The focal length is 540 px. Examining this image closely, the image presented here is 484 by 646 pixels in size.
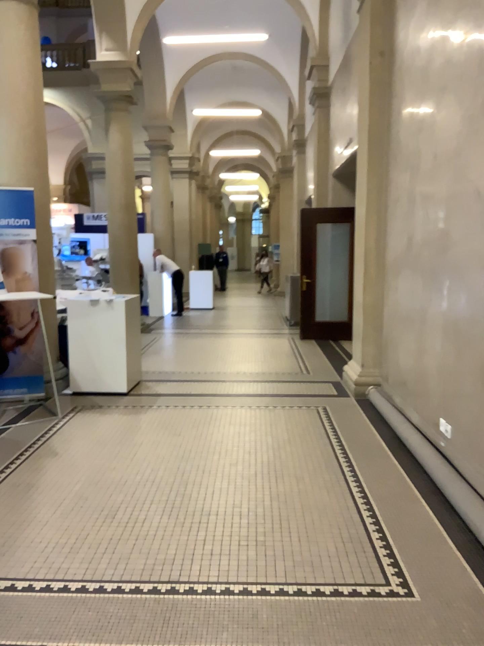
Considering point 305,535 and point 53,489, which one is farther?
point 53,489

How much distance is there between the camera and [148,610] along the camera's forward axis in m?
2.21

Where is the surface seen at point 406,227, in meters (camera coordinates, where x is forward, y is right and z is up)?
(4.62, 1.41, 0.76)

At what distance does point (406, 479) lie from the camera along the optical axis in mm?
3467

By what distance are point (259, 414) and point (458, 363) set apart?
6.44 feet

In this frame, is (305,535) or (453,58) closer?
(305,535)

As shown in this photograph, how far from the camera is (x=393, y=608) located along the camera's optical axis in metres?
2.23

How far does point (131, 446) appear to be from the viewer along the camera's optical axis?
402 cm

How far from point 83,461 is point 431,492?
2298 mm

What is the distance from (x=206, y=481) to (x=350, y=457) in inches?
42.6

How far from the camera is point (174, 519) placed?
294 cm

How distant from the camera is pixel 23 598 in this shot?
7.49 feet

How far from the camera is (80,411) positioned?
195 inches

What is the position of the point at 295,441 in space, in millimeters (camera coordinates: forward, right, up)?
(4145, 414, -963)

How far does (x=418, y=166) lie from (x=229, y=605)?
3436 millimetres

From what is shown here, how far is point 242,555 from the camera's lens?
2613 millimetres

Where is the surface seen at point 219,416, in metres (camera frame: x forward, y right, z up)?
(4.76, -0.19, -0.88)

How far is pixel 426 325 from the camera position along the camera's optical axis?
161 inches

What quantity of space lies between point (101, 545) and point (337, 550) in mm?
1176

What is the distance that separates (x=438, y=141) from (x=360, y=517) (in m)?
2.56
